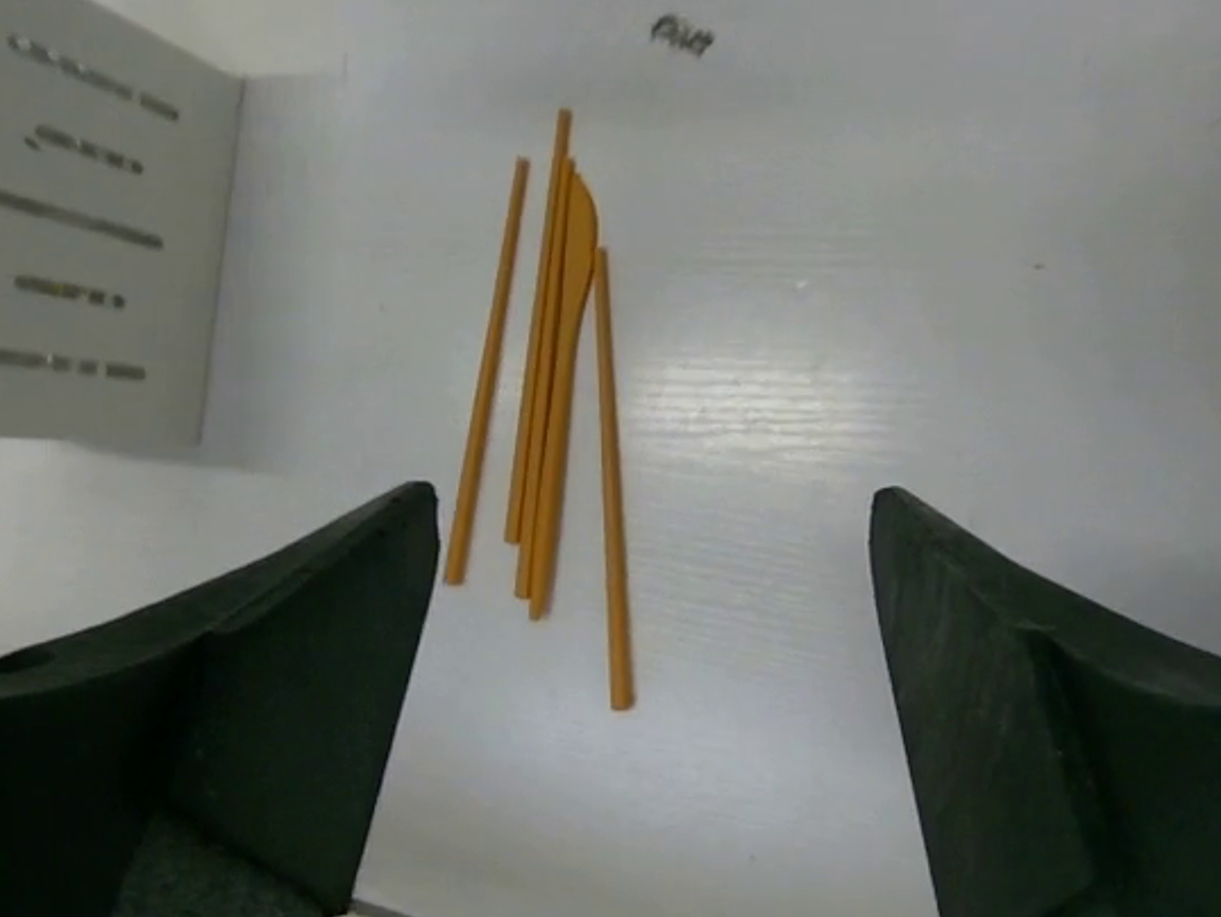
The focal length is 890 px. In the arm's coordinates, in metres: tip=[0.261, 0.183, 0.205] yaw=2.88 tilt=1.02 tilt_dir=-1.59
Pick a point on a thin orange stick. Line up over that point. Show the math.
Thin orange stick: at (466, 505)
Going straight down, the gripper lands at: (863, 493)
Error right in the picture ≈ -0.169 m
Error up in the picture ≈ -0.007 m
Picture right, in the arm's axes = (cos(yaw), sin(yaw)) = (cos(2.88), sin(2.88)) = (-0.966, 0.259)
Picture up, in the arm's axes = (-sin(yaw), cos(yaw)) = (-0.259, -0.966)
Move = error right × picture right + error up × picture up = -0.169 × (-0.966, 0.259) + (-0.007) × (-0.259, -0.966) = (0.165, -0.037) m
Goal = tip + move = (0.261, 0.183) + (0.165, -0.037) = (0.426, 0.146) m
Length of the move = √(0.165² + (-0.037)²) = 0.169 m
Lined up already (within 0.02 m)? 0.169 ≥ 0.02, so no
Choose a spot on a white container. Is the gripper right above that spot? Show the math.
White container: at (87, 135)
Going straight down, the gripper lands at: (863, 493)
Error right in the picture ≈ -0.317 m
Error up in the picture ≈ 0.151 m
Picture right, in the arm's axes = (cos(yaw), sin(yaw)) = (cos(2.88), sin(2.88)) = (-0.966, 0.259)
Picture up, in the arm's axes = (-sin(yaw), cos(yaw)) = (-0.259, -0.966)
Move = error right × picture right + error up × picture up = -0.317 × (-0.966, 0.259) + 0.151 × (-0.259, -0.966) = (0.267, -0.228) m
Goal = tip + move = (0.261, 0.183) + (0.267, -0.228) = (0.528, -0.045) m
Length of the move = √(0.267² + (-0.228)²) = 0.351 m
Lined up (within 0.02 m)? 0.351 ≥ 0.02, so no
